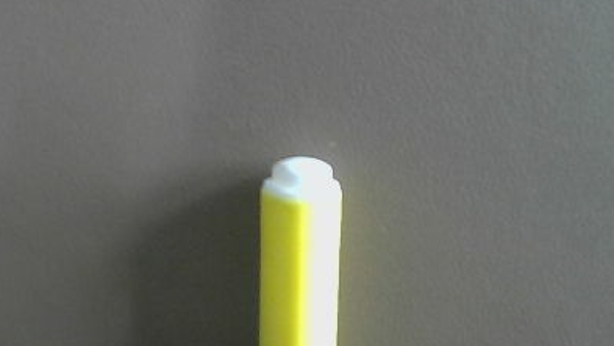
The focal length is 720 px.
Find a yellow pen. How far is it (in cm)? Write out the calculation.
Position in the image: (302, 194)
Endpoints: (259, 304), (336, 305)
Apparent span = sqrt((336 - 259)^2 + (305 - 304)^2) = 77 px
True span ≈ 1.6 cm
Depth = focal length * true span / apparent span = 720 * 1.6 / 77 = 15.0 cm
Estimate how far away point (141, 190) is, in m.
0.156
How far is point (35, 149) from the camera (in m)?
0.156
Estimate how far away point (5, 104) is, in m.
0.156
